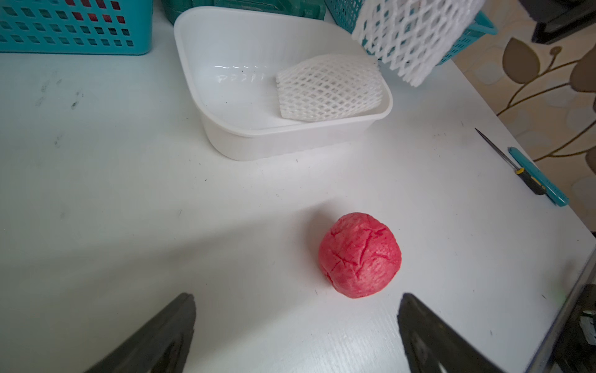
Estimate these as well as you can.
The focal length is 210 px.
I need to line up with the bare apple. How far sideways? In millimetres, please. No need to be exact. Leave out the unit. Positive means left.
-52
